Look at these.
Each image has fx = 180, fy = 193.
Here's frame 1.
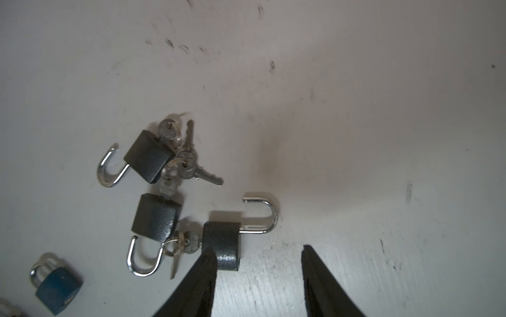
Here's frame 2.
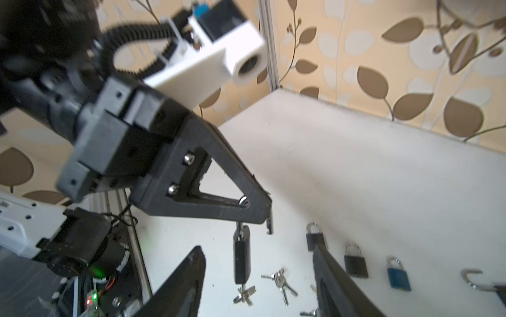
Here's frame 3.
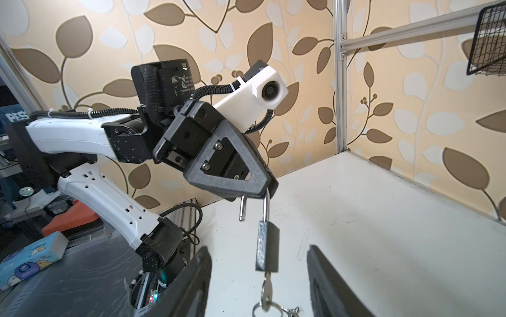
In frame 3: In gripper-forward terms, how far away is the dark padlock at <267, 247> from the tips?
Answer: 1.5 cm.
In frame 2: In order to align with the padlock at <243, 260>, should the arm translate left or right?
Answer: Left.
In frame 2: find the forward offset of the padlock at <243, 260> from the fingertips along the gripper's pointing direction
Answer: 1.9 cm.
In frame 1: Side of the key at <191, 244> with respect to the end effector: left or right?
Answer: Left.
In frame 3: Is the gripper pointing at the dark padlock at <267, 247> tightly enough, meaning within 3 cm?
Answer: Yep.
